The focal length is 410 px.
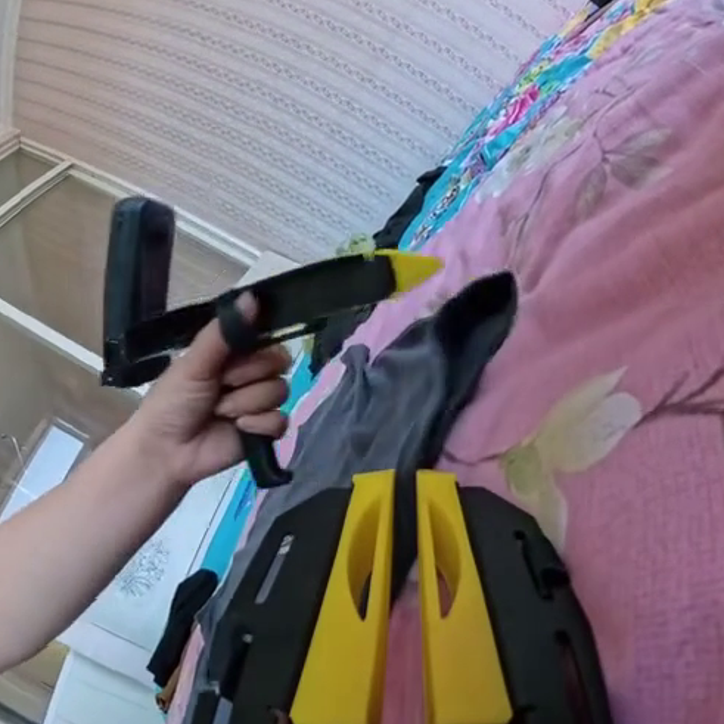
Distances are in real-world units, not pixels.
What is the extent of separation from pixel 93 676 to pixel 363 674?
1724 millimetres

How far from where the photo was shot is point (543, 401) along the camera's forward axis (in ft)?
0.476

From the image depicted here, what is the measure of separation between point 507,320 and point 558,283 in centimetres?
3.6

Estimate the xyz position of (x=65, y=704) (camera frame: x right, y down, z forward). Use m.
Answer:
(-1.133, 1.109, 0.919)

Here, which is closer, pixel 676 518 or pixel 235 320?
pixel 676 518

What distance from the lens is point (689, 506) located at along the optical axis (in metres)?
0.068

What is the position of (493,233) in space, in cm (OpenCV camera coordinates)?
(10.5, -11.0, 33.4)

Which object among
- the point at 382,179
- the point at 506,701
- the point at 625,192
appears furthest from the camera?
the point at 382,179

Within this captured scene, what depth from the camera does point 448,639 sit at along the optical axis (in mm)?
60

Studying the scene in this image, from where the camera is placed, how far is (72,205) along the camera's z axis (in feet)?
6.882

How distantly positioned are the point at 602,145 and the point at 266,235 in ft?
7.155

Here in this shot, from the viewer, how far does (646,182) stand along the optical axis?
168mm

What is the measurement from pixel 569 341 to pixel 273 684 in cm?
15.4

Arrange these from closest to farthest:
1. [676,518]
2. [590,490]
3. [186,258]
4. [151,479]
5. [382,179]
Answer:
[676,518]
[590,490]
[151,479]
[382,179]
[186,258]

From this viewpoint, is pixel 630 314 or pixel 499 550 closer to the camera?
pixel 499 550

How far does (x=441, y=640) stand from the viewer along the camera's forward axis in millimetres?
60

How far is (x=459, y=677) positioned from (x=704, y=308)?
0.118 meters

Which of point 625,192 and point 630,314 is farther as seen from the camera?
point 625,192

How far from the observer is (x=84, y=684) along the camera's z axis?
39.07 inches

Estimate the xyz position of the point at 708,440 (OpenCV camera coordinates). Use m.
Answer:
(0.079, 0.013, 0.073)

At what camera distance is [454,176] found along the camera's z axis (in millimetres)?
917

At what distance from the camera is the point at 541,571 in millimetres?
73

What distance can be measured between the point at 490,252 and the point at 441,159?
158.8 cm
